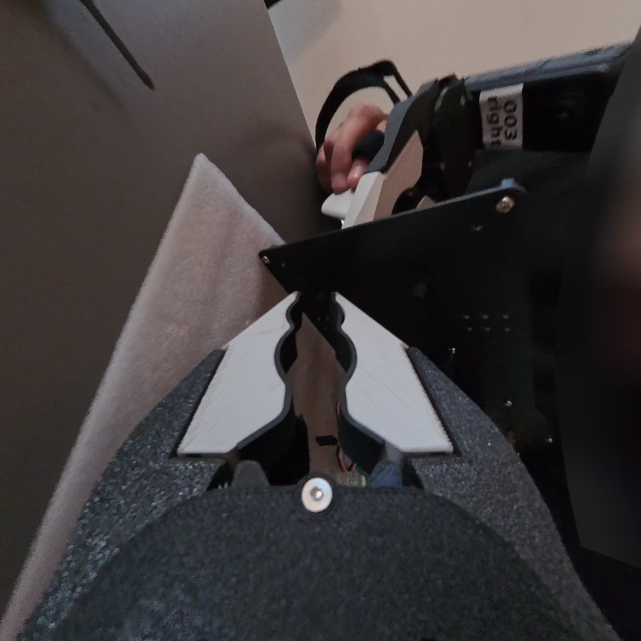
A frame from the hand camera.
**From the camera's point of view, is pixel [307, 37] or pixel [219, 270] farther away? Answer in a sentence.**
Depth comparison of pixel [219, 270] and pixel [307, 37]: the farther is pixel [307, 37].

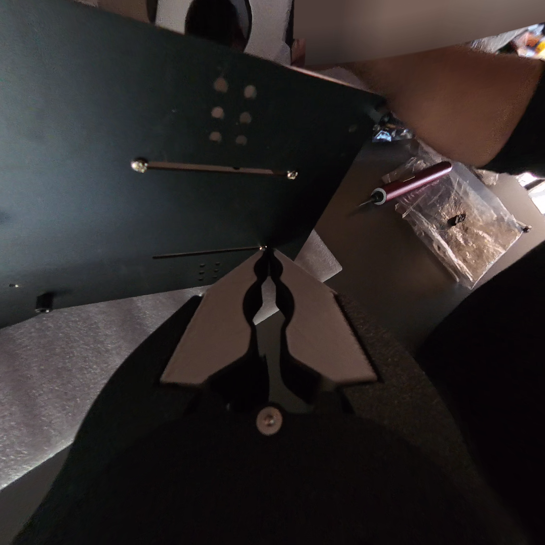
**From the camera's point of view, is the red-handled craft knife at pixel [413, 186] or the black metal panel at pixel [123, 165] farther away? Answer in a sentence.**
Depth comparison of the black metal panel at pixel [123, 165] and the red-handled craft knife at pixel [413, 186]: the farther is the red-handled craft knife.

